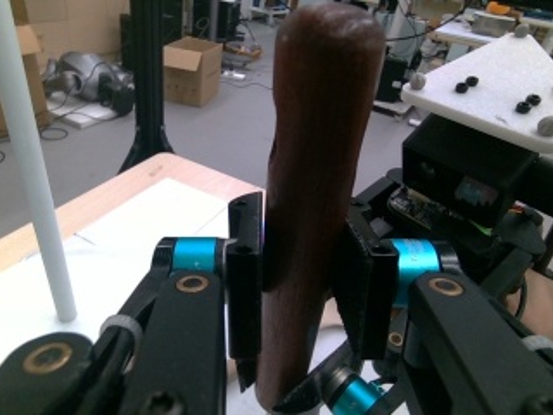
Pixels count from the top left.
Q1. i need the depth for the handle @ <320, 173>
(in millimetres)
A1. 78 millimetres.

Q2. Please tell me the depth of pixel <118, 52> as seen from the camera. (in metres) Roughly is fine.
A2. 2.88 metres.

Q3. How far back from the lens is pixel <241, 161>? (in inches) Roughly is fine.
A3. 79 inches.

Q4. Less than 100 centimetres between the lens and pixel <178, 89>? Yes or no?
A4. No.

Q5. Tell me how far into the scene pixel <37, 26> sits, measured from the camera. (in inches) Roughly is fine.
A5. 87 inches.

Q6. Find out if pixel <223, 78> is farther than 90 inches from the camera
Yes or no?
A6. Yes.

